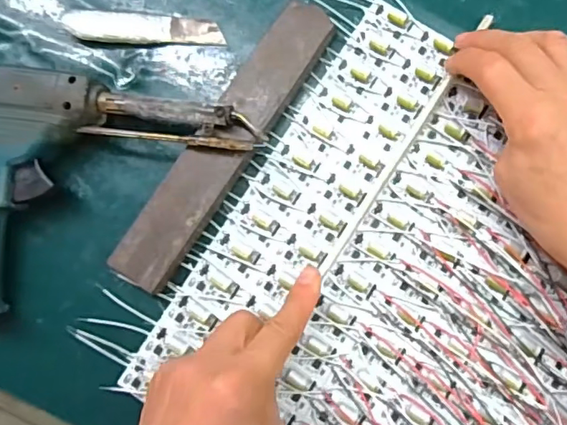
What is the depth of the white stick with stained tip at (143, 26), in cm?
34.3
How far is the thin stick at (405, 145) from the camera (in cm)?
33.2
